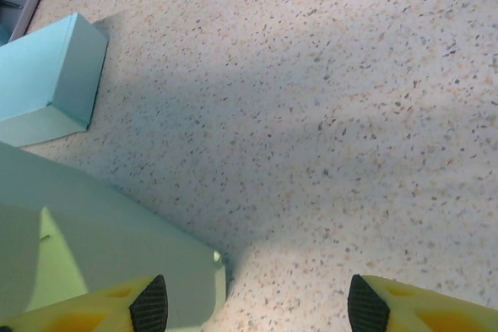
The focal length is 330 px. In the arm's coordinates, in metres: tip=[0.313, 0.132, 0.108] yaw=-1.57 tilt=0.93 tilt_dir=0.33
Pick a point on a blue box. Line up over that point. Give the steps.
Blue box: at (40, 78)
Spot straight below the gripper: (332, 300)
Error right in the image ≈ -0.235 m
Error up in the image ≈ 0.191 m
Image right, in the arm's axes = (cos(yaw), sin(yaw)) = (cos(-1.57), sin(-1.57)) = (0.001, -1.000)
Image up, in the arm's axes = (-sin(yaw), cos(yaw)) = (1.000, 0.001)
Move = error right · image right + error up · image up = -0.235 · (0.001, -1.000) + 0.191 · (1.000, 0.001) = (0.191, 0.235) m
Target = tip + move = (0.313, 0.132) + (0.191, 0.235) = (0.504, 0.367) m
Distance to move = √(0.191² + 0.235²) = 0.303 m
Lined up before moving (within 0.02 m)? 0.303 ≥ 0.02, so no
